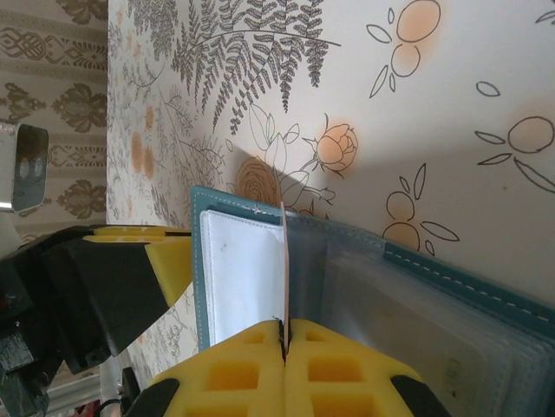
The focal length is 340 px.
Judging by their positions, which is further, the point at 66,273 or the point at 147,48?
the point at 147,48

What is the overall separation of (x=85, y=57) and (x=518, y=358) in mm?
539

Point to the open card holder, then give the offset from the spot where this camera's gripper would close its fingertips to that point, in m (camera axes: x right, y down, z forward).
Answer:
(198, 287), offset (-0.042, 0.004, 0.075)

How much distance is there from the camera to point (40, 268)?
160 millimetres

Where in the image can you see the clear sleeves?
(364,296)

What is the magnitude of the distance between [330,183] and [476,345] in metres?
0.067

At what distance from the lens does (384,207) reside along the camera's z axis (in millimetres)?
105

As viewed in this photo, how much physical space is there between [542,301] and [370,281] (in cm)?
4.2

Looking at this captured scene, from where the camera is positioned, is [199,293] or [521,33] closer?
[521,33]

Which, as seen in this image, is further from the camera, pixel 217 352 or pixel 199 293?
pixel 199 293

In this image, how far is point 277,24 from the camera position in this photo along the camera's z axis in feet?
0.458

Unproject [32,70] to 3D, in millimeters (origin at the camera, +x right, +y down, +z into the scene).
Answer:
(-312, -173, 422)

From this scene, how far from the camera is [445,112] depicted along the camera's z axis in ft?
0.287

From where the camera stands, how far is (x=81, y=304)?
0.536 feet

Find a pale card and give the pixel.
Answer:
(286, 280)

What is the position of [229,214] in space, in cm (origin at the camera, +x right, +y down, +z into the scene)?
(-2.1, 0.2, 14.2)

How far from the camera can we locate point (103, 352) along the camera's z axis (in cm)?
16.8

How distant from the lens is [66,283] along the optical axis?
0.527ft

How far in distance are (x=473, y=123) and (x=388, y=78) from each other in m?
0.029

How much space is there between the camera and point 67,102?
1.501ft
